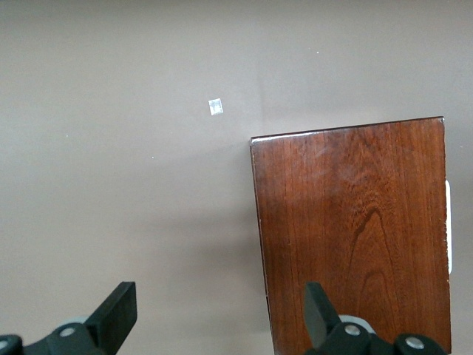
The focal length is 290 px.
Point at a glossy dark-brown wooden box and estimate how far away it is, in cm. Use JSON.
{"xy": [352, 205], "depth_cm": 38.7}
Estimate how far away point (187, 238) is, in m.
0.608
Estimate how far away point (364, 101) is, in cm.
57.3
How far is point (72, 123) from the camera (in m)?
0.583
